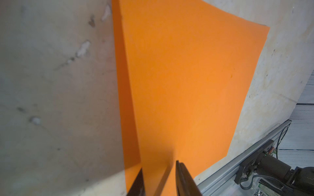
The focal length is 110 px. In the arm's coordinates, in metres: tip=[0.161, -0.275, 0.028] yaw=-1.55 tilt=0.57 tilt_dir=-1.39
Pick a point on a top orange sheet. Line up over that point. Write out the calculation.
Top orange sheet: pixel (187, 76)
Spot straight below the gripper: (152, 153)
Error right in the picture ~ 0.030 m
Error up in the picture ~ 0.067 m
Picture right, in the arm's axes = (cos(yaw), sin(yaw)) = (cos(-1.55), sin(-1.55)) = (0.021, -1.000)
Picture up, in the arm's axes = (-sin(yaw), cos(yaw)) = (1.000, 0.021)
Move = error right * picture right + error up * picture up = 0.030 * (0.021, -1.000) + 0.067 * (1.000, 0.021) = (0.068, -0.029) m
New position = tip + move = (0.161, -0.275) + (0.068, -0.029) = (0.229, -0.304) m
Length of the move = sqrt(0.068**2 + (-0.029)**2) = 0.074 m
Lined up already (within 0.02 m)? 0.074 >= 0.02, so no
